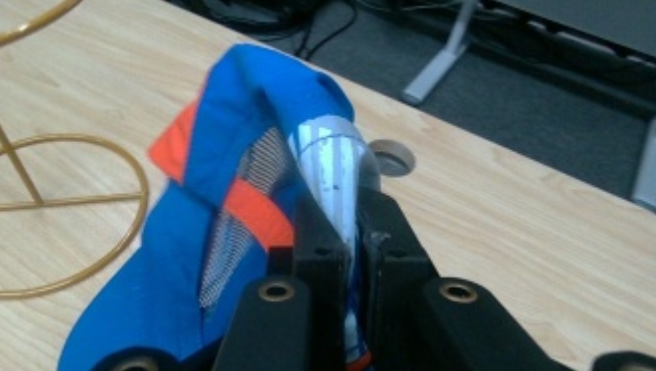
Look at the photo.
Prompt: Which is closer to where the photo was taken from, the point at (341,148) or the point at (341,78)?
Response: The point at (341,148), by the look of it.

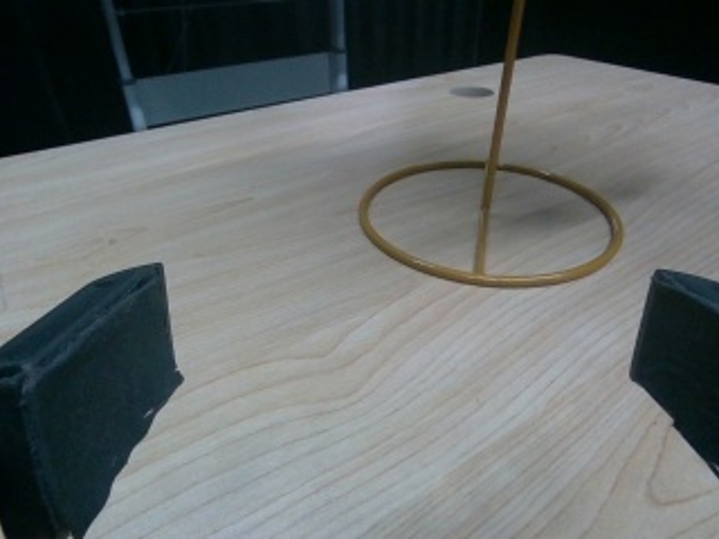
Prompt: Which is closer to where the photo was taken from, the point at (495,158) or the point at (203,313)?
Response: The point at (203,313), by the look of it.

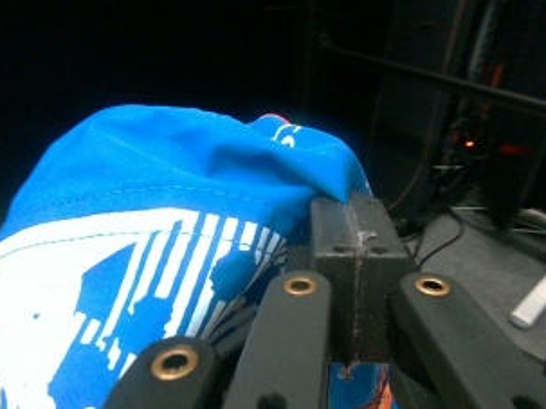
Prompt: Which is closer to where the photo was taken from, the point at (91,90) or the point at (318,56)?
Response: The point at (91,90), by the look of it.

